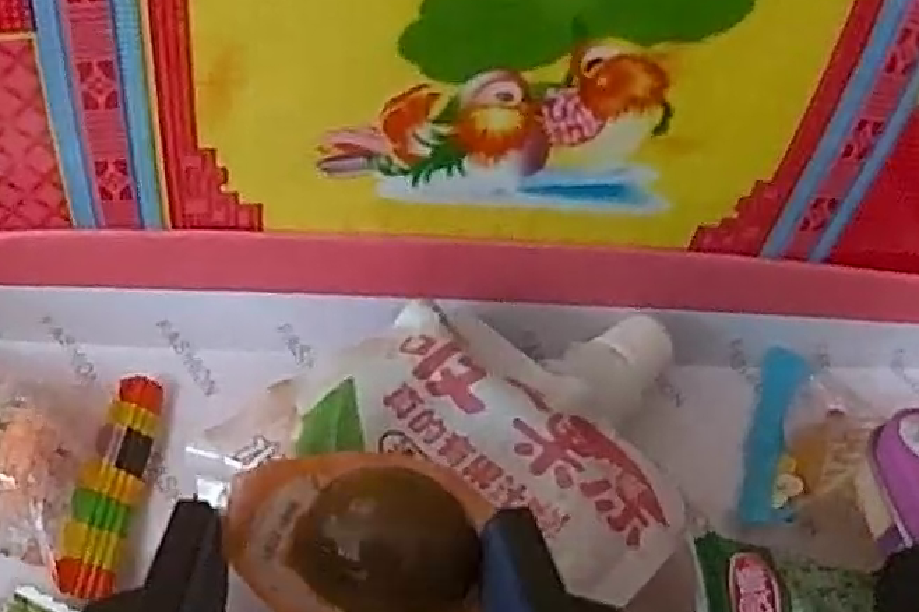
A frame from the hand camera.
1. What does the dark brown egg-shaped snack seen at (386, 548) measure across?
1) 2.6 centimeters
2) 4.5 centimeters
1
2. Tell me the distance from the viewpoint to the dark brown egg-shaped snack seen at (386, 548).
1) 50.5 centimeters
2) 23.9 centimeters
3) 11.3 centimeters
3
